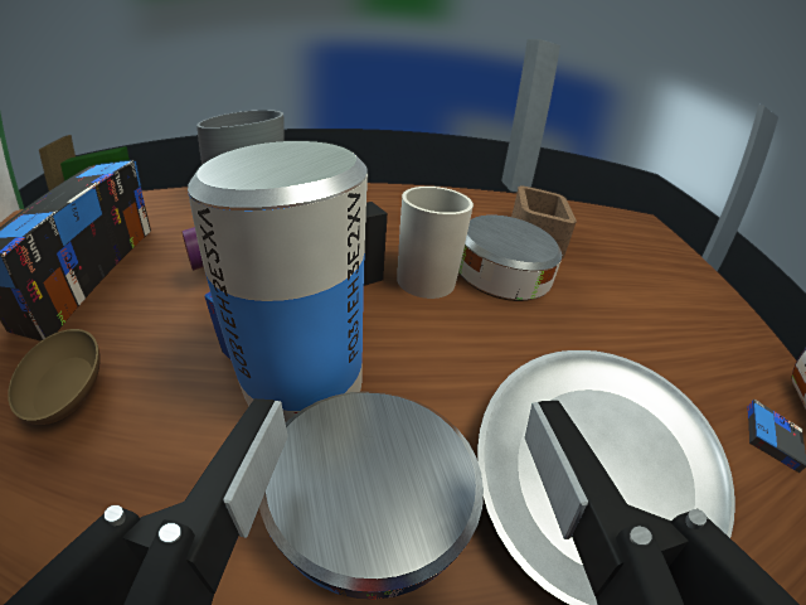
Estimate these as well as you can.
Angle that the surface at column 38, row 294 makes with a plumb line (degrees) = 0
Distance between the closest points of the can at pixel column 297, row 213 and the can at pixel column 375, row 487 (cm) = 0.4
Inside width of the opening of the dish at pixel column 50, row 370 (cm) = 7.3
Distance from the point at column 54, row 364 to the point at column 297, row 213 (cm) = 22.8
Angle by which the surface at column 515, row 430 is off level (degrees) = 18
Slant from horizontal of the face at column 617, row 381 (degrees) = 21
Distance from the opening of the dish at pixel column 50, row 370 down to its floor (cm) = 1.5
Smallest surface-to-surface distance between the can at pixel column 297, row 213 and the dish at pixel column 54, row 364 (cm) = 9.4
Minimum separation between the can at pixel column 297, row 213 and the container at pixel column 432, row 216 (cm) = 7.3
